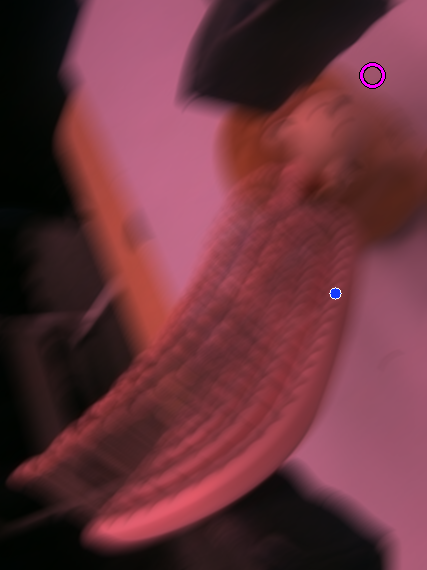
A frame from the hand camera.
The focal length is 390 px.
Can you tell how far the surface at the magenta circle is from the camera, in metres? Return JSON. {"estimate_m": 0.226}
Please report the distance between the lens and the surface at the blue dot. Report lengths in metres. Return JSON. {"estimate_m": 0.100}
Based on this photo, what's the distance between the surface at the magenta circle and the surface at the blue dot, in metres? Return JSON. {"estimate_m": 0.183}
